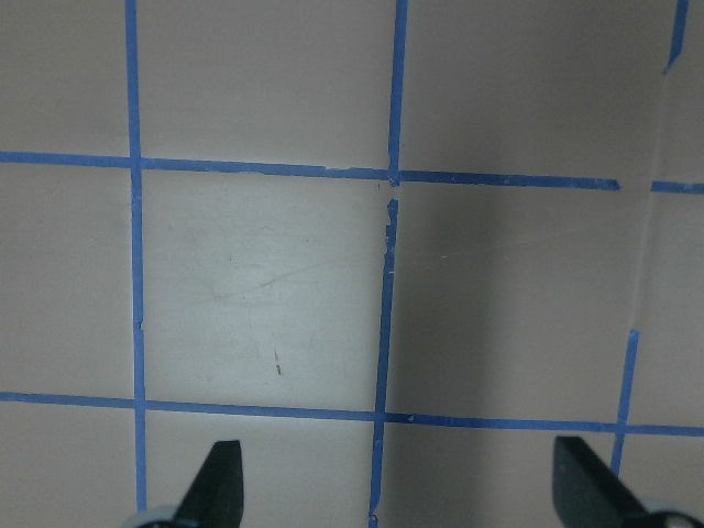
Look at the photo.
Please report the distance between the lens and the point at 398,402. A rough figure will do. 51 centimeters.
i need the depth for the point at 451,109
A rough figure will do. 46 centimeters.
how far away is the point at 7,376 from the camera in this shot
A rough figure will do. 51 centimeters.
